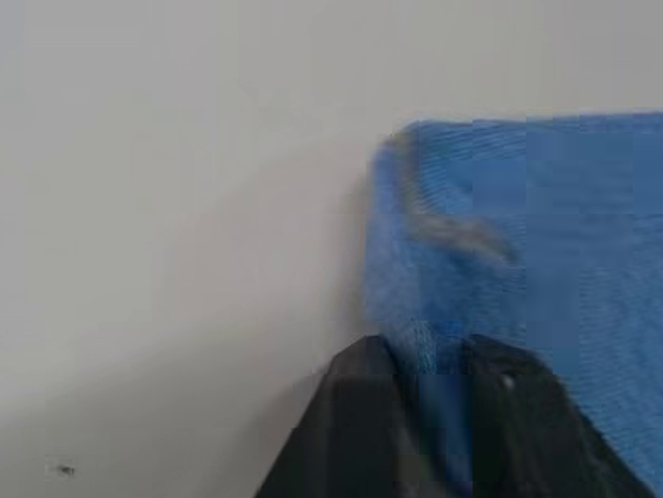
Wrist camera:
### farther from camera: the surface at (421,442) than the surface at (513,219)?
No.

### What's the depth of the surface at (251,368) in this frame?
Looks like 101 millimeters.

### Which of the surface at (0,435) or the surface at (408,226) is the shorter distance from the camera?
It looks like the surface at (0,435) is nearer.

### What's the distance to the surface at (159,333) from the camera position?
It's 103 millimeters away.

